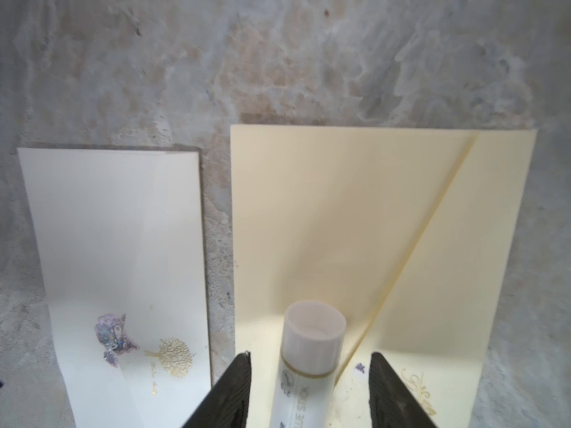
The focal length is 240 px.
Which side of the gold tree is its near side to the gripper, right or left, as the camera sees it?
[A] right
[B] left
[A]
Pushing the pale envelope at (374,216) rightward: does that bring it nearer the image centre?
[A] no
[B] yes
[A]
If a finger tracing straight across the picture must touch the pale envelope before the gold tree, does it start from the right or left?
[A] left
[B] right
[B]
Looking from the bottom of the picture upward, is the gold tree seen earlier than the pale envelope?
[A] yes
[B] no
[A]
